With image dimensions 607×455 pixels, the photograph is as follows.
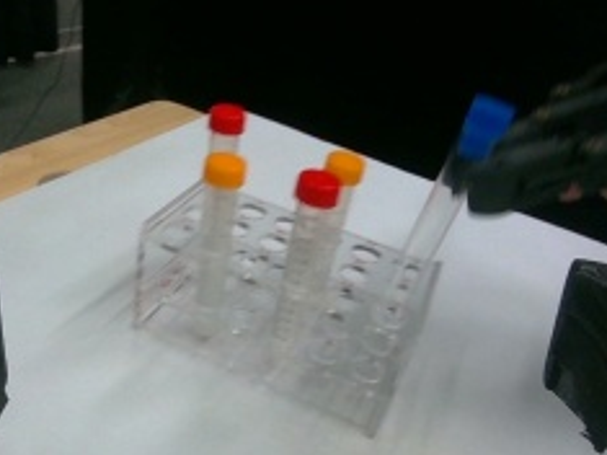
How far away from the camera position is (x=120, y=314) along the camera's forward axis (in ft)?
1.113

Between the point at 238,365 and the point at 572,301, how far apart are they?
0.260 metres

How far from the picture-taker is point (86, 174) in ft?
1.563

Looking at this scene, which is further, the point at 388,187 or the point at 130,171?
the point at 388,187

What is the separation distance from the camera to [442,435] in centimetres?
31.8

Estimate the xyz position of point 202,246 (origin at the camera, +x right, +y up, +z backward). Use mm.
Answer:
(-55, -10, -298)

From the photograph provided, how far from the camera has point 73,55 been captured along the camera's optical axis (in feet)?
8.537

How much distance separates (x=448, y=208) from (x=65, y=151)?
0.419 m

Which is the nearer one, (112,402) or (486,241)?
(112,402)

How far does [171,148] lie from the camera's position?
1.817ft

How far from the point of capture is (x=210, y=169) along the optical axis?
271 millimetres

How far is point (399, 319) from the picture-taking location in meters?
0.284

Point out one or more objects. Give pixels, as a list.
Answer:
- clear rack (282, 337)

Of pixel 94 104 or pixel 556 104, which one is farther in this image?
pixel 94 104

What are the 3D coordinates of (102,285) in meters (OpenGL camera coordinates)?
(-0.134, -0.038, -0.357)

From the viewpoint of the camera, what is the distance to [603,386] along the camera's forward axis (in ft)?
0.261

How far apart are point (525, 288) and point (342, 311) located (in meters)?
0.241

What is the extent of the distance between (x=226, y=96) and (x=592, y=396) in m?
1.400
